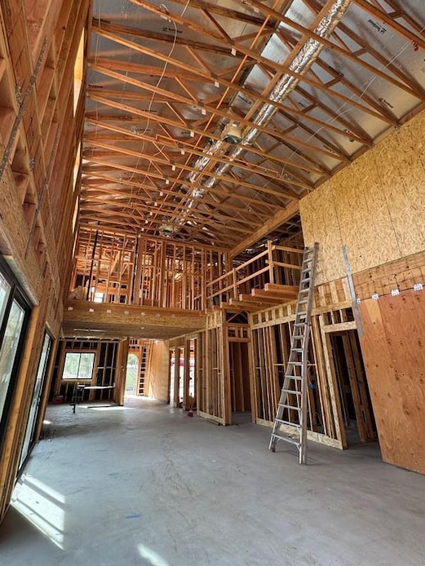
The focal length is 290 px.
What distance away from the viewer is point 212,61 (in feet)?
14.6

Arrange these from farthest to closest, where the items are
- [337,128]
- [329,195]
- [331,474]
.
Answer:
1. [329,195]
2. [337,128]
3. [331,474]

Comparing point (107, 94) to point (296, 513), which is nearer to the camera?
point (296, 513)

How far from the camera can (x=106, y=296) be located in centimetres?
1274

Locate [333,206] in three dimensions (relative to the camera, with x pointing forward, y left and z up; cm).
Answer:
(634, -264, 172)

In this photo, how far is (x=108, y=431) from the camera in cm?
700

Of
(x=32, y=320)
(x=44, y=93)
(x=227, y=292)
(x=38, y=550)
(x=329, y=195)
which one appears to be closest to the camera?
(x=44, y=93)

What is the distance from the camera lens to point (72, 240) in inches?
251

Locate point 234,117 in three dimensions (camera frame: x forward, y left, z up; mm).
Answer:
(4675, -364, 2845)

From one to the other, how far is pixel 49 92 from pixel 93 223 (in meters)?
7.56

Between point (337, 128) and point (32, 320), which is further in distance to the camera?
point (337, 128)

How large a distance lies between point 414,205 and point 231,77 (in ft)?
12.3

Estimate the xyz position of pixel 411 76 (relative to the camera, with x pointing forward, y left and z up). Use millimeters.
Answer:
(4452, -3142, 3298)

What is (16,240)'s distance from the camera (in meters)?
1.85

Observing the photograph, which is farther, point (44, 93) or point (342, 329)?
point (342, 329)

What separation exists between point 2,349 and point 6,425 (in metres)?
0.84

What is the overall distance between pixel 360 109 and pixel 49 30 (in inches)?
193

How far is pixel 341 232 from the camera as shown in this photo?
607 cm

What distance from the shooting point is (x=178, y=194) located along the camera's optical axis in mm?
7084

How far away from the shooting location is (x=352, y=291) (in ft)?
18.6

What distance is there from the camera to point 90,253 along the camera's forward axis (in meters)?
12.6

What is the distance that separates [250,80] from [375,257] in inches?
153

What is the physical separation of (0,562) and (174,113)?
6297 mm
